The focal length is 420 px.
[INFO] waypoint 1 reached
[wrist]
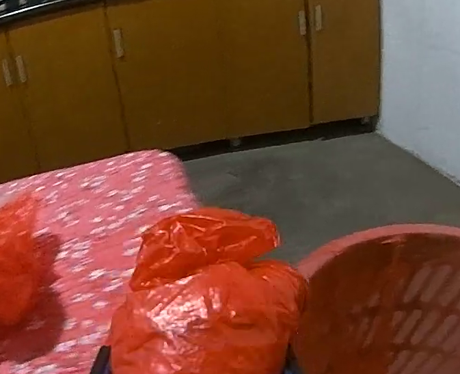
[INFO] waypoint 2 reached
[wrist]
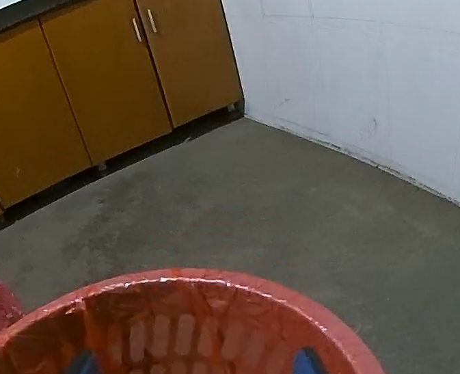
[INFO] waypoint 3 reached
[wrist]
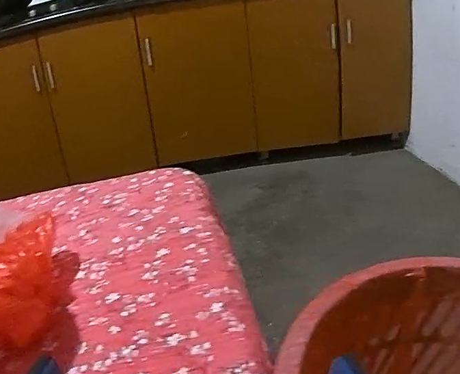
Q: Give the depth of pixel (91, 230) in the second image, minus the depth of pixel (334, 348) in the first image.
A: 1.05 meters.
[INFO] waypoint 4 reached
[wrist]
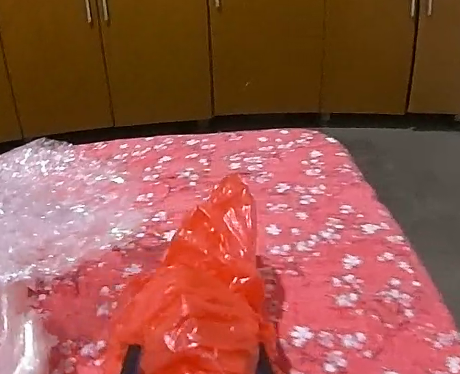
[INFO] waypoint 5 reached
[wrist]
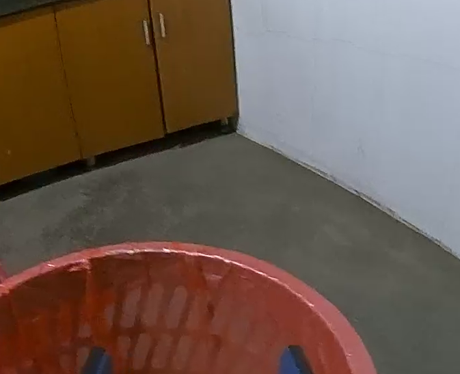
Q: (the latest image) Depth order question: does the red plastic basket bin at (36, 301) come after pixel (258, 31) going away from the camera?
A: Nope.
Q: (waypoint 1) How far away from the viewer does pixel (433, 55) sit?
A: Roughly 1.46 meters.
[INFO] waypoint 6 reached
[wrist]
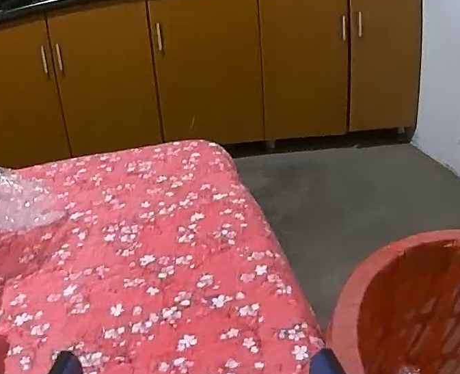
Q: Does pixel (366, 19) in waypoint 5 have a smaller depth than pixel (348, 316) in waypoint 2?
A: Nope.
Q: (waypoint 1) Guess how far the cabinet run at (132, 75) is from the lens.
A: Roughly 1.56 meters.
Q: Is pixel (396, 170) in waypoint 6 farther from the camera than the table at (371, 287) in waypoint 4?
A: Yep.
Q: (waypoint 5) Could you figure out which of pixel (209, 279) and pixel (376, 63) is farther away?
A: Pixel (376, 63).
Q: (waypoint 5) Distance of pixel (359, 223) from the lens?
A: Roughly 1.27 meters.
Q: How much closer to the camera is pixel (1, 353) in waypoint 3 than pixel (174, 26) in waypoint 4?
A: 1.14 meters.
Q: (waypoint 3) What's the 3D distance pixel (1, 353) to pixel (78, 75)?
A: Roughly 1.42 meters.
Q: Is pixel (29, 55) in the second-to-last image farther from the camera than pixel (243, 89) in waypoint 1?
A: Nope.
